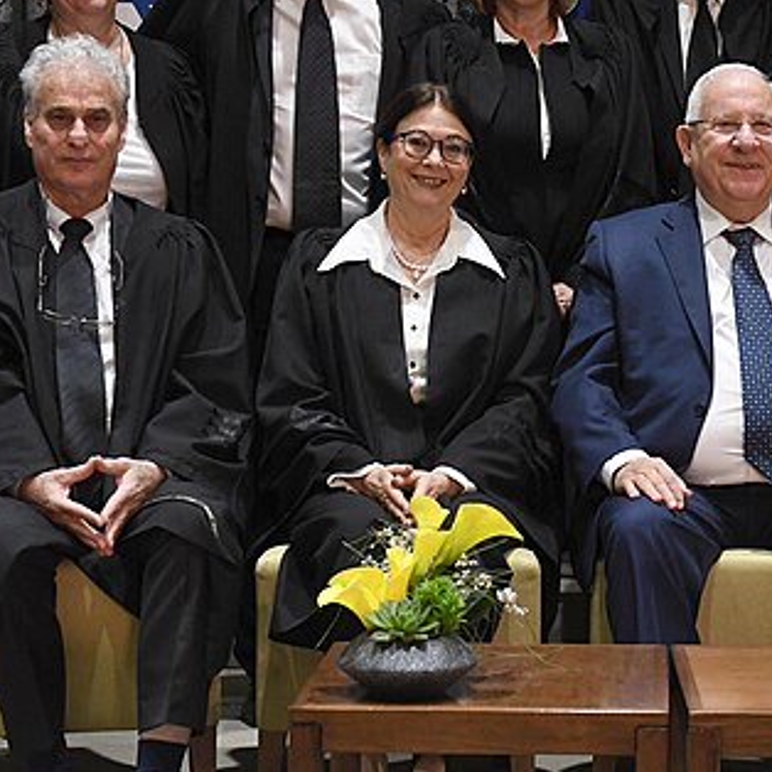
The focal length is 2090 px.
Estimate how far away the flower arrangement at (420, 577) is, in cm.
312.2
